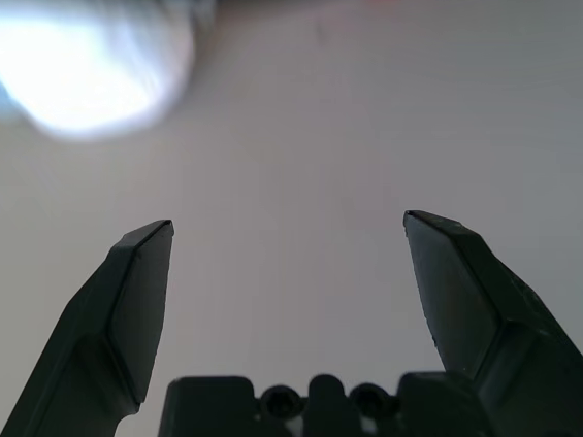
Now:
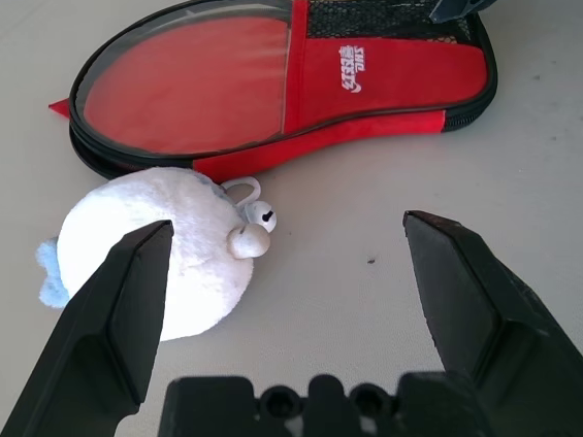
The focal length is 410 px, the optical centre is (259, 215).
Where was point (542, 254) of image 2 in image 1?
[507, 9]
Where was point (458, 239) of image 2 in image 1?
on the gripper
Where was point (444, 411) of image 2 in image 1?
on the gripper
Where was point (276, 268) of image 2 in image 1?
[225, 50]
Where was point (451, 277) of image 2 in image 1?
on the gripper
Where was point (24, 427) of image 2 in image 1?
on the gripper
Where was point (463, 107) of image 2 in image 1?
out of view
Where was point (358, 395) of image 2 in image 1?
on the gripper
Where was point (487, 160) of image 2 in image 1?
out of view
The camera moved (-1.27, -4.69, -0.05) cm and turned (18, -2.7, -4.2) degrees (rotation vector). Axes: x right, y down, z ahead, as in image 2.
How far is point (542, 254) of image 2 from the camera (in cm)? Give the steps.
Match in image 1: (507, 9)
Lens distortion: small
With the camera's turn undone = (507, 9) rotated by (-18, 2.7, 4.2) degrees = (519, 166)
Shift in y = 166 - 254 = -88 px
Pixels from centre = 166 - 215 = -49 px
Depth = (focal length × move down - pixels from centre × move ahead) / shift = (410 × (-4.69) - (-49) × (-0.05)) / (-88) = (-1922.9 - 2.45) / (-88) = -1925.35 / (-88) = 21.9 cm
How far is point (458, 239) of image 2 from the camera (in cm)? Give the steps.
Match in image 1: it moves with the camera, so can't triangulate
Depth by eye ≈ 9.3 cm
